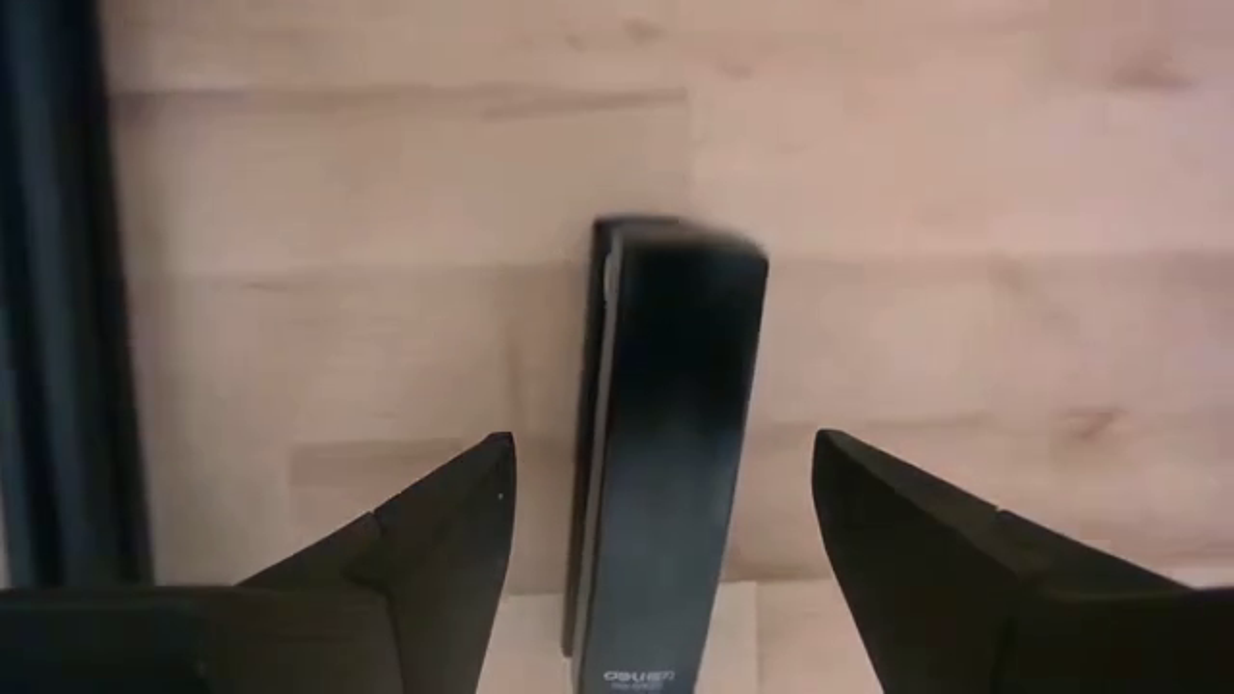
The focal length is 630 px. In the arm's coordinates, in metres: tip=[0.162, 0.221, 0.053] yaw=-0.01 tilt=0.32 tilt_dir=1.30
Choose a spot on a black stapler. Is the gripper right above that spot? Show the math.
Black stapler: at (664, 463)
Where the gripper would land: (661, 444)
Gap right in the image ≈ 0.000 m
Gap up in the image ≈ -0.005 m
Image right, in the arm's axes = (cos(yaw), sin(yaw)) = (cos(-0.01), sin(-0.01)) = (1.000, -0.010)
Image up, in the arm's axes = (-sin(yaw), cos(yaw)) = (0.010, 1.000)
Move = gap right * image right + gap up * image up = 0.000 * (1.000, -0.010) + (-0.005) * (0.010, 1.000) = (0.000, -0.005) m
Target = tip + move = (0.162, 0.221) + (0.000, -0.005) = (0.162, 0.216) m
Distance to move = sqrt(0.000^2 + (-0.005)^2) = 0.005 m
Lined up (within 0.02 m)? 0.005 < 0.02, so yes
